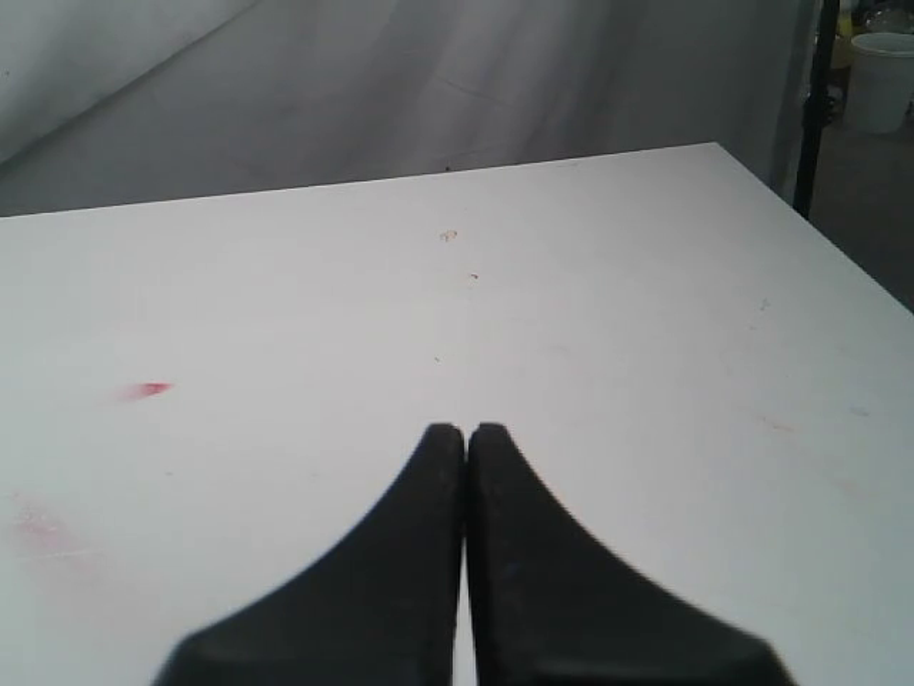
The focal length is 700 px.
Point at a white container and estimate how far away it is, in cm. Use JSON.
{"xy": [880, 92], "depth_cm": 242.9}
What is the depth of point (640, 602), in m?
0.07
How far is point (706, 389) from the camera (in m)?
0.40
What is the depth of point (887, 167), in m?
2.26
